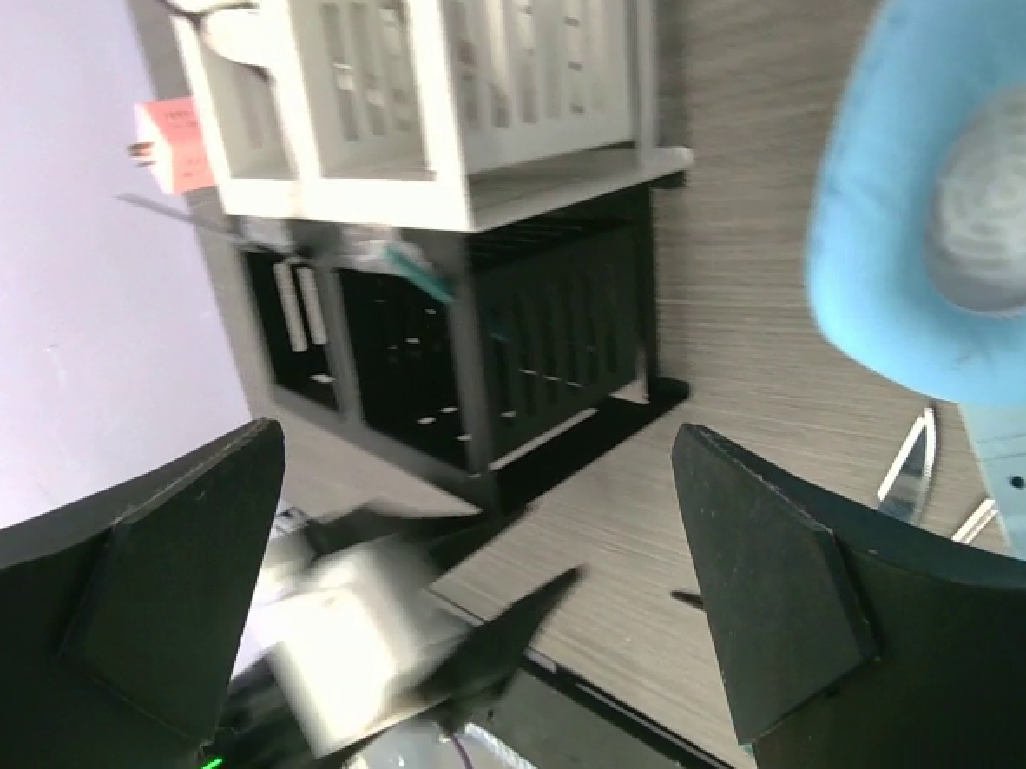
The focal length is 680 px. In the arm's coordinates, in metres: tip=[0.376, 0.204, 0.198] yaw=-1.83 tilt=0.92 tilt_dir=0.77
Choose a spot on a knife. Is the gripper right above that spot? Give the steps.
Knife: pixel (903, 492)
Going straight down, the gripper lands at: (835, 263)
Offset right in the picture: about 0.044 m
Offset up in the picture: about -0.085 m
Picture right, in the arm's axes = (cos(yaw), sin(yaw)) = (cos(-1.83), sin(-1.83)) = (-0.256, -0.967)
Picture up, in the arm's axes = (-sin(yaw), cos(yaw)) = (0.967, -0.256)
Move = offset right * picture right + offset up * picture up = 0.044 * (-0.256, -0.967) + (-0.085) * (0.967, -0.256) = (-0.093, -0.021) m
Target = tip + move = (0.376, 0.204) + (-0.093, -0.021) = (0.283, 0.183) m
Distance to move = sqrt((-0.093)^2 + (-0.021)^2) = 0.095 m
Lined up (within 0.02 m)? 0.095 >= 0.02, so no
